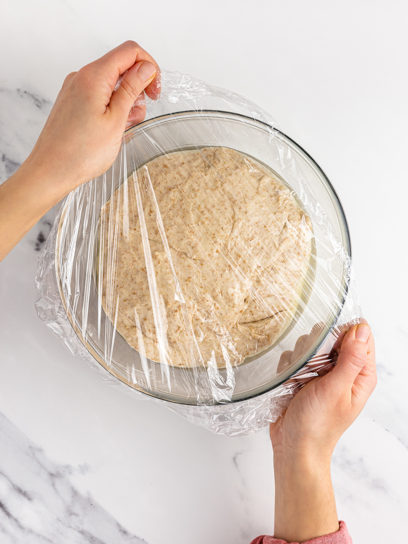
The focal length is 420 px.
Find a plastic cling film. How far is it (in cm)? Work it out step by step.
Location: (202, 261)
Endpoints: (180, 74), (223, 433)
Size in the image = sqrt((223 - 180)**2 + (433 - 74)**2) = 362 px
Physical size ~ 32.1 cm
Distance from the camera = focal length * physical size / size in the image = 420 * 32.1 / 362 = 37.2 cm
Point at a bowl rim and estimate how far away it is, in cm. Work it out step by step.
Location: (347, 270)
Endpoints: (104, 367), (313, 159)
Size in the image = sqrt((313 - 104)**2 + (367 - 159)**2) = 295 px
Physical size ~ 26.7 cm
Distance from the camera = focal length * physical size / size in the image = 420 * 26.7 / 295 = 38.0 cm
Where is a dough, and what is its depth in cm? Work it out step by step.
Location: (202, 258)
Endpoints: (173, 364), (233, 150)
Size in the image = sqrt((233 - 173)**2 + (364 - 150)**2) = 222 px
Physical size ~ 19.3 cm
Distance from the camera = focal length * physical size / size in the image = 420 * 19.3 / 222 = 36.5 cm
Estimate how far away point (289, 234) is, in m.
0.364
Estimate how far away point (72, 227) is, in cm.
38.4
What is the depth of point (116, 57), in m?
0.345
